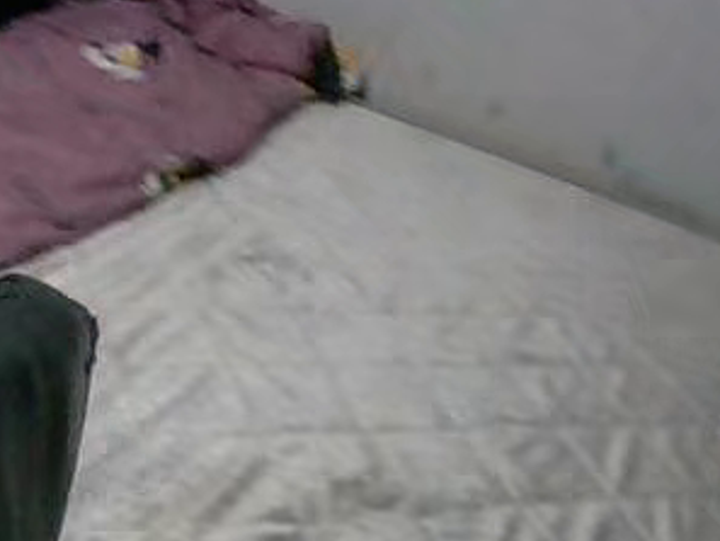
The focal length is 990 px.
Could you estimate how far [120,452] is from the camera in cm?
72.8

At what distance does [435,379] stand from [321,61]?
72.1cm

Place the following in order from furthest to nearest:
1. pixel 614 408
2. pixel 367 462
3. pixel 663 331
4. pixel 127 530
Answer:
pixel 663 331
pixel 614 408
pixel 367 462
pixel 127 530

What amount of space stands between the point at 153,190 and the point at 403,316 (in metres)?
0.323

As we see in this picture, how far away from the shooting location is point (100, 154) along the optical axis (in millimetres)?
1117

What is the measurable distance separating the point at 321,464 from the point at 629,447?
0.299 meters

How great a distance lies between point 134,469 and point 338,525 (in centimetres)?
15.4

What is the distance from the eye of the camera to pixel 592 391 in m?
0.962

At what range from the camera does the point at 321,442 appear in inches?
31.19

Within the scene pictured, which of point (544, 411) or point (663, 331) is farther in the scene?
point (663, 331)

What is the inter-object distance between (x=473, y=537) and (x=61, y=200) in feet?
1.809

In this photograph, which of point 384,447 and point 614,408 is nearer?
point 384,447

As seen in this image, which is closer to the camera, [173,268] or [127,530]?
[127,530]

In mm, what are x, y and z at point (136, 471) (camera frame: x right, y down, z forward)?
(-162, 146, 714)

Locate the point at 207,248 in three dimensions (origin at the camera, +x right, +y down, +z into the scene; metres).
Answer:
(-0.160, -0.023, 1.031)

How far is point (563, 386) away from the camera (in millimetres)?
958

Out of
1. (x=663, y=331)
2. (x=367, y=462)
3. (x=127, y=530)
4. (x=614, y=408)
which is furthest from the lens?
(x=663, y=331)

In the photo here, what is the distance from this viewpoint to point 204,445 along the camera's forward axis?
756 mm

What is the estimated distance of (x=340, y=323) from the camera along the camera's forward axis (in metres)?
0.964

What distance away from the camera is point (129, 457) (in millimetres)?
725

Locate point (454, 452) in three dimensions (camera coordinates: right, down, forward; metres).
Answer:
(0.078, 0.152, 0.825)

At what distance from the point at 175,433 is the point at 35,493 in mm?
697

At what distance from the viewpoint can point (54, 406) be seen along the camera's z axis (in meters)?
0.087
